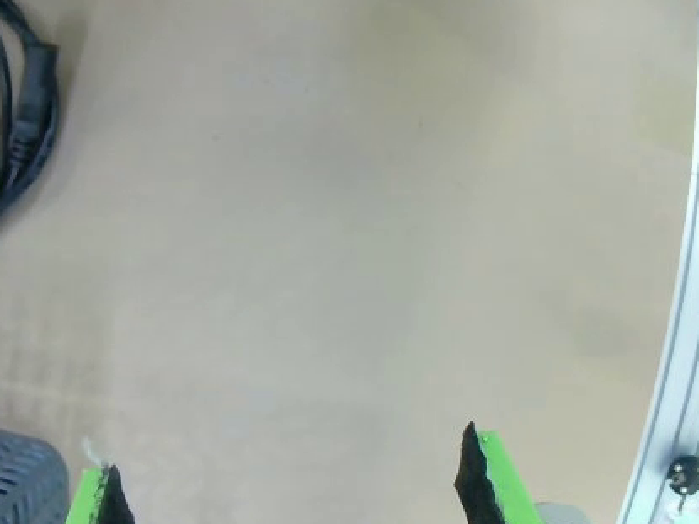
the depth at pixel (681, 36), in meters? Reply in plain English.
It's about 0.302 m away.
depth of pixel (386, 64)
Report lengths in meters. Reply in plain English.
Looks like 0.290 m.
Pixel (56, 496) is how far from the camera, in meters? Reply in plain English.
Around 0.267 m.
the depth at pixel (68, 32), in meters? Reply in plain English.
0.277 m.
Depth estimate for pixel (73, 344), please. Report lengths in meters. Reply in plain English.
Pixel (73, 344) sits about 0.284 m away.
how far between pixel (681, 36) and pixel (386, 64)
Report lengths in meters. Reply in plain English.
roughly 0.177 m
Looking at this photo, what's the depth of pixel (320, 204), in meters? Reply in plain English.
I'd say 0.290 m.
